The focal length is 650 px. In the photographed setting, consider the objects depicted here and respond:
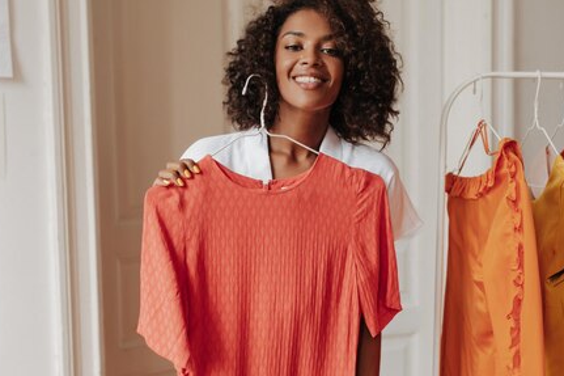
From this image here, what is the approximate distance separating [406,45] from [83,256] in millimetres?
1220

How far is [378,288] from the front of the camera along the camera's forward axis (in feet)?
3.57

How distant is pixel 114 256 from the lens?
175 cm

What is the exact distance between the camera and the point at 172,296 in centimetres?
101

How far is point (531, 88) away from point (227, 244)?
1.39m

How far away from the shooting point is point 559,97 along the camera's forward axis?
210 cm

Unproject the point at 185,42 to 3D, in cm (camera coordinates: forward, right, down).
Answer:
(185, -27, -41)

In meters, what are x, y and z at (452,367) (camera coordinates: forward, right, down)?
(1.36, 0.36, 0.38)

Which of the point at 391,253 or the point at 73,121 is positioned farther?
the point at 73,121

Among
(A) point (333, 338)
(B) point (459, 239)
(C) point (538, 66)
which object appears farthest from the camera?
(C) point (538, 66)

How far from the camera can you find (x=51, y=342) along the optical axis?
1.48 m

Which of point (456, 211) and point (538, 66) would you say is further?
point (538, 66)

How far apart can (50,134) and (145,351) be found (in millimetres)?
686

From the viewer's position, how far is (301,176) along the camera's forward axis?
107cm

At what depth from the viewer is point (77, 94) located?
1470mm

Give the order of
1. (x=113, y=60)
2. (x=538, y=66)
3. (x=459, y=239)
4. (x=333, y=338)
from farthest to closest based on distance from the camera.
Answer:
(x=538, y=66)
(x=113, y=60)
(x=459, y=239)
(x=333, y=338)

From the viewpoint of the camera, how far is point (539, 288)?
3.88 feet

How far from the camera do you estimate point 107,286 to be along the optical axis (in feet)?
5.69

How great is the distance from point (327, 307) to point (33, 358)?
76cm

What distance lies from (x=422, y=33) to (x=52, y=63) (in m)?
1.18

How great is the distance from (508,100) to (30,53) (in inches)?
53.1

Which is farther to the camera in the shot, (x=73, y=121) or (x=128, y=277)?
(x=128, y=277)

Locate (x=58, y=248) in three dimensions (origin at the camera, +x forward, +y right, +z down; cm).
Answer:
(146, -49, 13)
